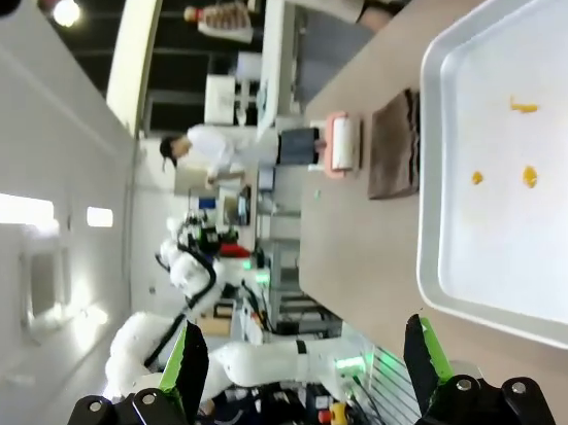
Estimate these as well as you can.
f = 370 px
For the spot at pixel (x=53, y=172) and the spot at pixel (x=497, y=399), how much farther from the camera is the first?
291 centimetres

depth from camera for the spot at pixel (x=139, y=249)
546 centimetres

How much greater is the camera distance to the spot at pixel (x=64, y=145) than to the spot at pixel (x=7, y=155)?
105 centimetres

Based on this photo, what's the distance between the spot at pixel (x=26, y=347) and the spot at pixel (x=53, y=172)?
158 centimetres

please estimate depth for the spot at pixel (x=544, y=69)
29 centimetres

depth of the spot at pixel (x=26, y=347)
230 centimetres

Checking: how far is the spot at pixel (x=139, y=249) from the spot at pixel (x=497, y=399)?
586 centimetres

